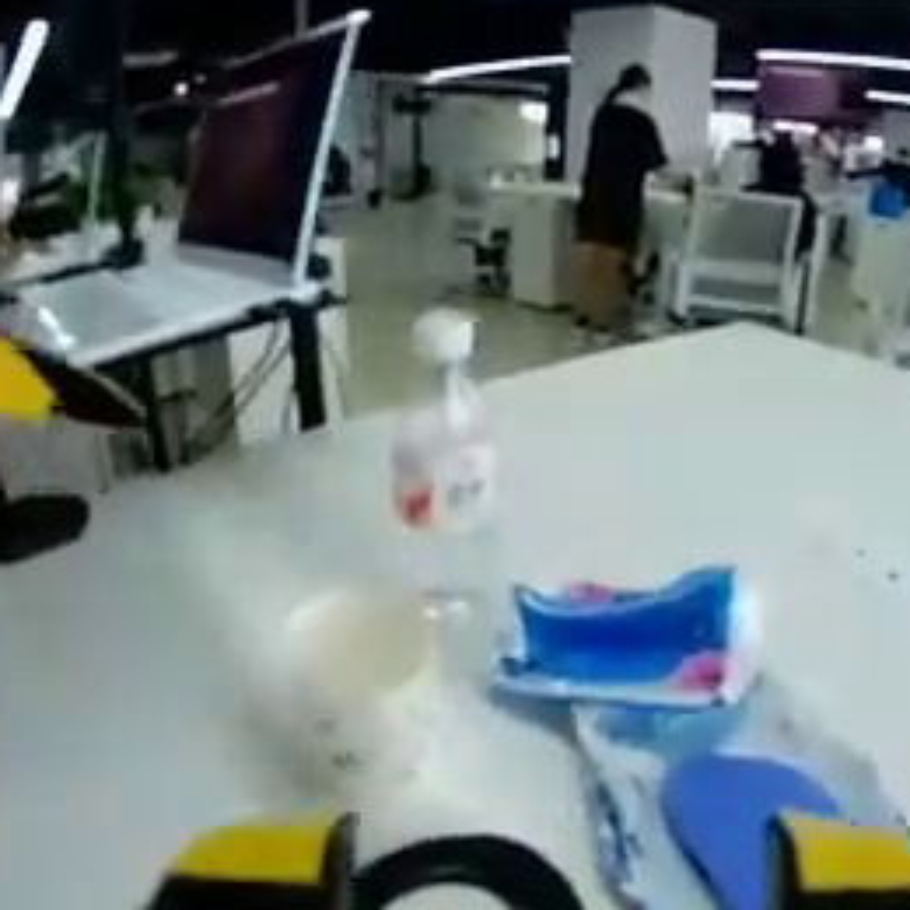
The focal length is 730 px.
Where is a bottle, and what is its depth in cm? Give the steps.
Pixel: (439, 453)
Edges: (393, 496), (494, 488)
Span in pixels = sqrt((494 - 393)**2 + (496 - 488)**2) = 101 px
True span ~ 5.6 cm
Distance from the camera = focal length * true span / span in pixels = 730 * 5.6 / 101 = 40.5 cm
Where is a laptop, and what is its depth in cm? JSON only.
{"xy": [239, 260], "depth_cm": 64.1}
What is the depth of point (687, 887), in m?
0.267
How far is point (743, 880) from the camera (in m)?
0.262
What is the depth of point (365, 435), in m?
0.691
